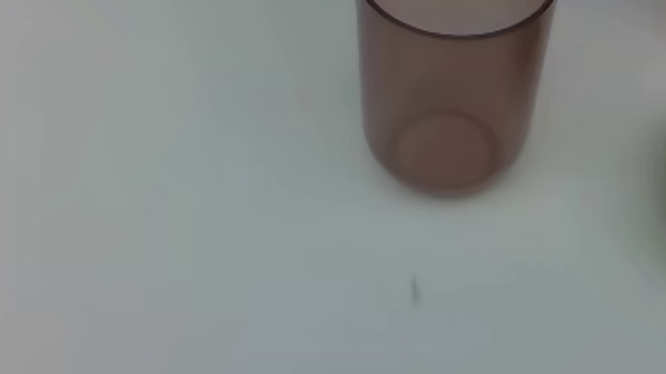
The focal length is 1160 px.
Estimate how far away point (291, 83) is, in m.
0.506
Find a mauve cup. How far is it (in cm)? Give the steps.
Location: (455, 46)
Endpoints: (359, 47), (546, 47)
Size in pixels = 546 - 359 = 187 px
Actual size ≈ 6.7 cm
Distance = focal length · actual size / size in pixels = 1160 · 6.7 / 187 = 41.6 cm
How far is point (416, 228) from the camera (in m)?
0.456
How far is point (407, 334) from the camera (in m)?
0.425
